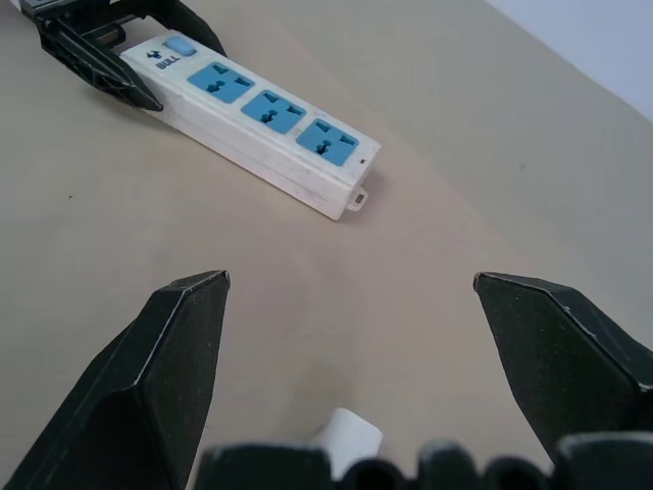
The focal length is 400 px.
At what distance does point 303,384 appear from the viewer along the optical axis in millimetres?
195

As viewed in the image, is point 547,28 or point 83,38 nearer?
point 83,38

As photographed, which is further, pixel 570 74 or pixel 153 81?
pixel 570 74

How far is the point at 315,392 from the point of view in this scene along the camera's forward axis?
0.19 m

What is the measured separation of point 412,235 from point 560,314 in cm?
21.0

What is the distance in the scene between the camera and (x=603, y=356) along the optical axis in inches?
2.43

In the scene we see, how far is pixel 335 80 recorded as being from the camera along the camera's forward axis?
365 mm

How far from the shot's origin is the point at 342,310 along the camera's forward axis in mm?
227

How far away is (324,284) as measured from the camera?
23.4cm

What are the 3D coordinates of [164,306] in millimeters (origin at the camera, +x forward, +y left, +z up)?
(72, 28, -11)

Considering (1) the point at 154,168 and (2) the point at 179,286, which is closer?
(2) the point at 179,286

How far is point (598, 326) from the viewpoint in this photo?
67mm

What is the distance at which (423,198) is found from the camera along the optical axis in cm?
30.5

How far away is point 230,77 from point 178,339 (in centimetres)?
23.9

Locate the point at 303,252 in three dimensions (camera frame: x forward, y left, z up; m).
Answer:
(0.243, 0.011, -0.005)

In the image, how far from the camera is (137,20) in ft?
1.04

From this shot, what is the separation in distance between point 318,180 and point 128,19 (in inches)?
7.25

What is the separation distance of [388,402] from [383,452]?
2.4 cm

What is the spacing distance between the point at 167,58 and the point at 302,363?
0.688 ft

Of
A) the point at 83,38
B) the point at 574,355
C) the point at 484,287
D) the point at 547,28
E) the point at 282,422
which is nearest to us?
the point at 574,355

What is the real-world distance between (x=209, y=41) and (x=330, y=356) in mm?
233

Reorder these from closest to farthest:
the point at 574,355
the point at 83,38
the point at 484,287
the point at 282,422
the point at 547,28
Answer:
1. the point at 574,355
2. the point at 484,287
3. the point at 282,422
4. the point at 83,38
5. the point at 547,28

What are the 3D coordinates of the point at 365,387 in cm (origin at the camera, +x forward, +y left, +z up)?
(20.3, -2.3, -7.2)
